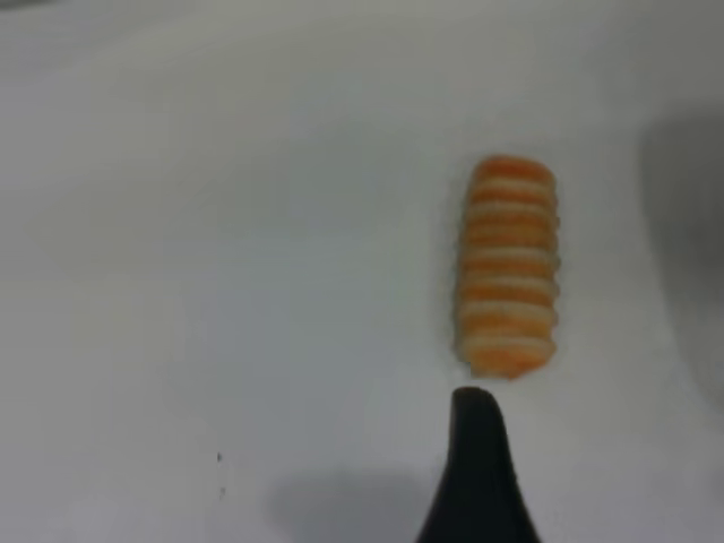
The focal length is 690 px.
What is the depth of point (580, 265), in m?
0.476
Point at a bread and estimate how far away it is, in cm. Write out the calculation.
Position in the image: (507, 266)
Endpoints: (502, 378), (514, 156)
Apparent size = sqrt((514 - 502)^2 + (378 - 156)^2) = 222 px
Real size ≈ 14.9 cm
Distance from the camera = focal length * real size / apparent size = 690 * 14.9 / 222 = 46.3 cm
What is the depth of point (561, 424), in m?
0.444
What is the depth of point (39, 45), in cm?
54.6
